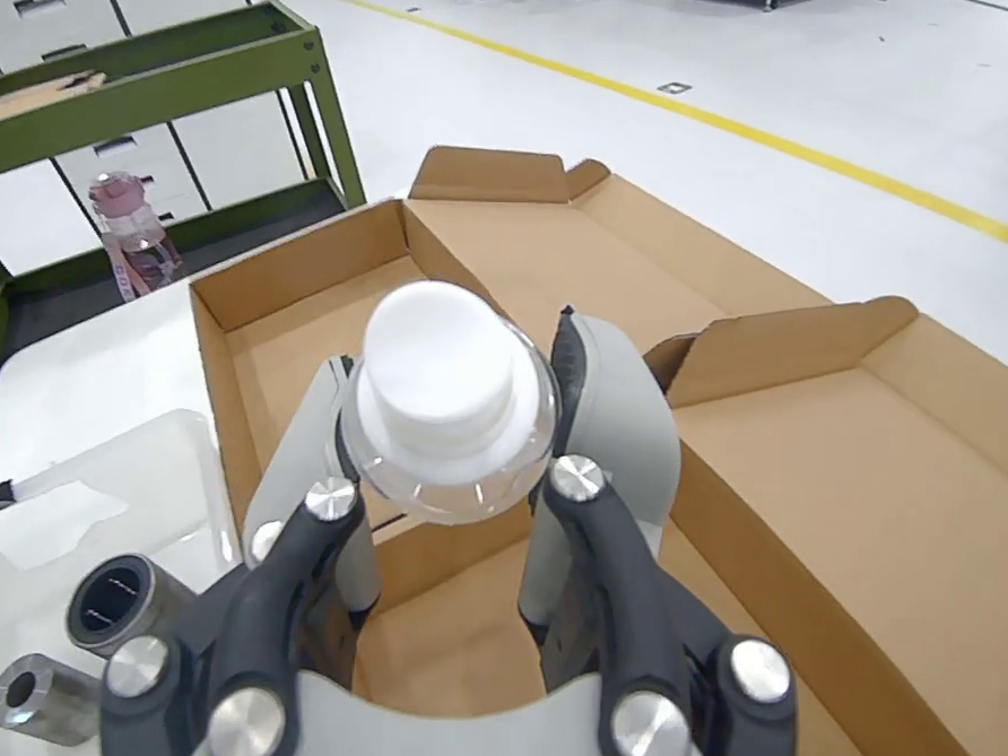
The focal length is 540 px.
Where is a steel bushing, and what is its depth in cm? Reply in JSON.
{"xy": [35, 698], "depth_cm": 26.9}
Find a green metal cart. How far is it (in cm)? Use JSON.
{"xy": [50, 126], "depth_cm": 60.2}
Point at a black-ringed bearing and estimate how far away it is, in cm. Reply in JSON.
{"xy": [112, 604], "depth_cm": 30.0}
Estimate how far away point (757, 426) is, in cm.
31.2
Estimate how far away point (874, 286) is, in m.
1.265
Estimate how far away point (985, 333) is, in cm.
111.6
